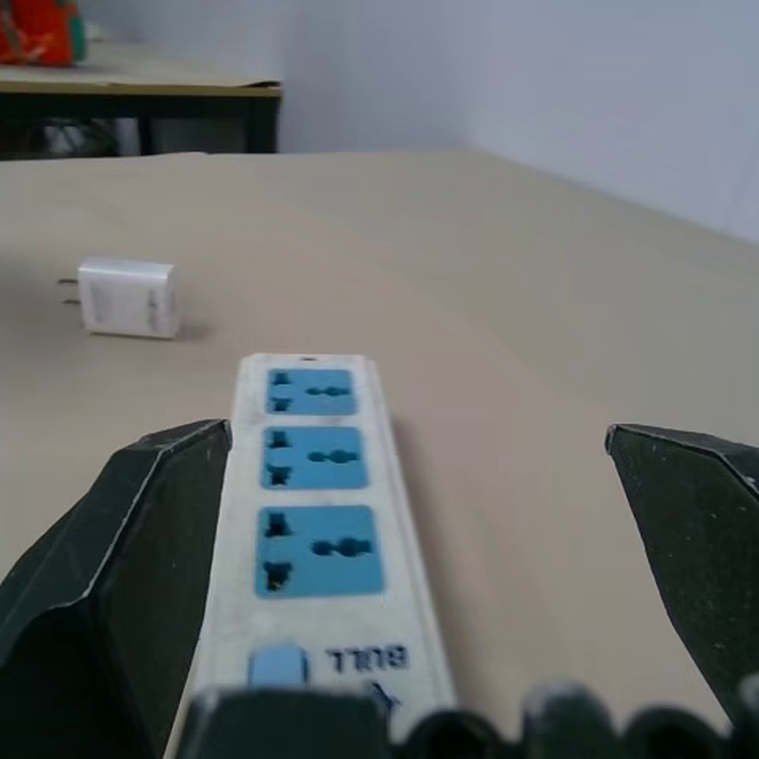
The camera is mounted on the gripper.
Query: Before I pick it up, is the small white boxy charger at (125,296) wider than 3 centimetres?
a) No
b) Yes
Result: b
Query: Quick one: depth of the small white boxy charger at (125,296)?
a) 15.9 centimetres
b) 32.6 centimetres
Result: b
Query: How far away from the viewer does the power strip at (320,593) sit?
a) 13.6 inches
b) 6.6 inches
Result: b
